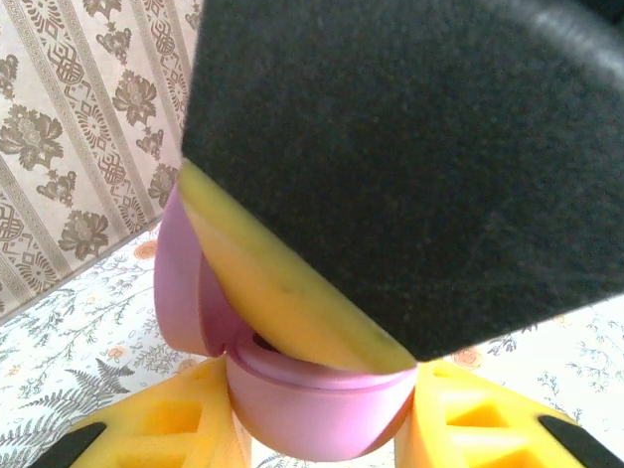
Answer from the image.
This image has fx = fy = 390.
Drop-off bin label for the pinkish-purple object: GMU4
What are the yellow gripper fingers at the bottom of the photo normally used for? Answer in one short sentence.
They are used for grasping and holding objects.
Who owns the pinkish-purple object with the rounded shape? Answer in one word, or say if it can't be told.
Unknown
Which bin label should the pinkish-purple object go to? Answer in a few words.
Bin GMU4
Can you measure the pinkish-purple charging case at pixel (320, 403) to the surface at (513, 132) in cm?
4.9
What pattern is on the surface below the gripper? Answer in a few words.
Flowers and leaves on white
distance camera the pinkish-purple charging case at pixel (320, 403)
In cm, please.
6.2
